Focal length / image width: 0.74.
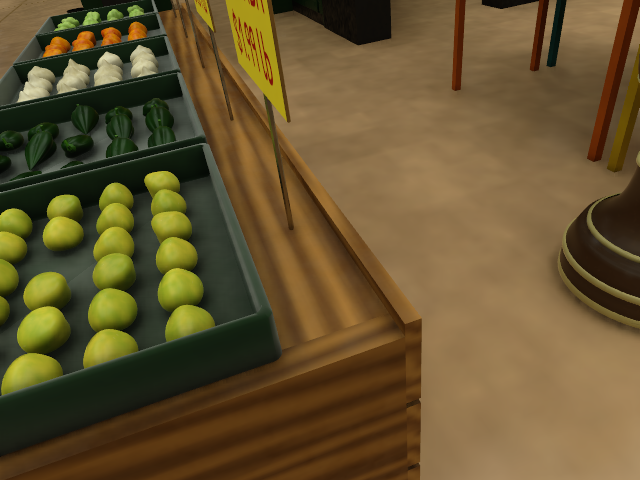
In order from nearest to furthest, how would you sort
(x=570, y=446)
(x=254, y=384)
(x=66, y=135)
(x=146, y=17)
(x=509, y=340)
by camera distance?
(x=254, y=384) → (x=66, y=135) → (x=570, y=446) → (x=509, y=340) → (x=146, y=17)

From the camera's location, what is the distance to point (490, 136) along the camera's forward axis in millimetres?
2603

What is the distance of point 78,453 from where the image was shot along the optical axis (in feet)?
1.48

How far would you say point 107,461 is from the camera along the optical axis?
1.540ft

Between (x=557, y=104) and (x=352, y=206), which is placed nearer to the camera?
(x=352, y=206)

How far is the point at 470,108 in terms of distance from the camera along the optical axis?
115.78 inches

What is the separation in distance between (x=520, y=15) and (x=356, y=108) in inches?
100.84

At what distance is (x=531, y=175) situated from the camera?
2230 millimetres

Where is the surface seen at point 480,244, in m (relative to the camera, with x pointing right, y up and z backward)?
(0.627, -0.018, -1.865)

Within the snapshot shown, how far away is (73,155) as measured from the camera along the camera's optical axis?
0.98 m

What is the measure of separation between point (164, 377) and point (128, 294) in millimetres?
145

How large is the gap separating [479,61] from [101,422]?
3.80m

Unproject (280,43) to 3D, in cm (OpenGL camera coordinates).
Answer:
(-39.9, 198.3, -481.4)

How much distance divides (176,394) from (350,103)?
298.8 centimetres

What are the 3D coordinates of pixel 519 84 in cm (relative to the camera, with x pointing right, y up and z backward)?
(132.3, 103.1, -316.5)

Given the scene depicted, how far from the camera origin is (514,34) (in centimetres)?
410.5

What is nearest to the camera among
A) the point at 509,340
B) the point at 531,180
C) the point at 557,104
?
the point at 509,340

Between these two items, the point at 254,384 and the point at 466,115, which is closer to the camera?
the point at 254,384

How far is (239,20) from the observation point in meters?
0.58

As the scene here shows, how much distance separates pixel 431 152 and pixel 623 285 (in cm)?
131.0

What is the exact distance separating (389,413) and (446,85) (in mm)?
3111

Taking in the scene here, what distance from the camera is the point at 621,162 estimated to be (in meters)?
2.14

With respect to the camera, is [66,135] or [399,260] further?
[399,260]
